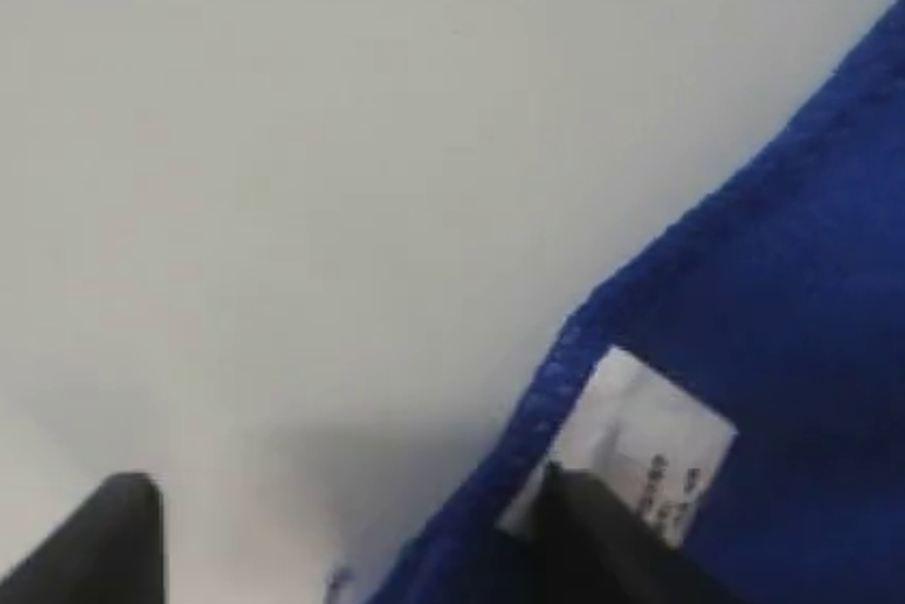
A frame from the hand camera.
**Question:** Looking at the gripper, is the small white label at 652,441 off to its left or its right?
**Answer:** right

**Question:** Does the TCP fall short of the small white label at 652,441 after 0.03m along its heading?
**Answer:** no

